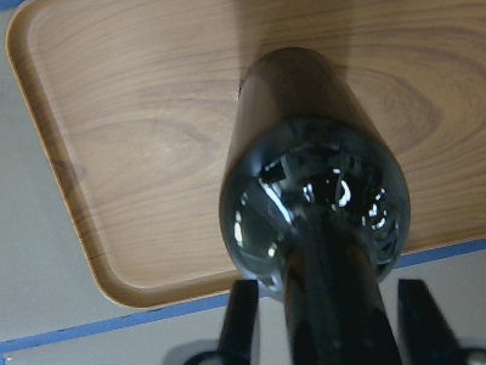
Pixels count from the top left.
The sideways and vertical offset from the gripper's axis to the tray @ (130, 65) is 10.8 cm to the left and 6.5 cm up.
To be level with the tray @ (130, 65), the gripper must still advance 19.4 cm.
